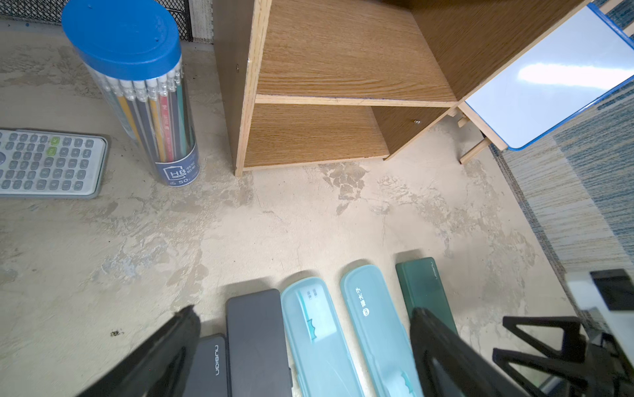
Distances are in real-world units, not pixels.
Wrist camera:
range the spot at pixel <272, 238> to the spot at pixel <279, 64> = 0.222 m.
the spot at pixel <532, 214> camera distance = 0.598 m.
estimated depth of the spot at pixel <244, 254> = 0.321 m.
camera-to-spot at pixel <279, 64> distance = 0.233 m.
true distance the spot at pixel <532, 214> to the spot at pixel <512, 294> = 0.265 m.
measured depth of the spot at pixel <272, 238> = 0.341 m.
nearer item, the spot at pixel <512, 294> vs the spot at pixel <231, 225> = The spot at pixel <231, 225>.
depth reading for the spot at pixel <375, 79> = 0.279 m.
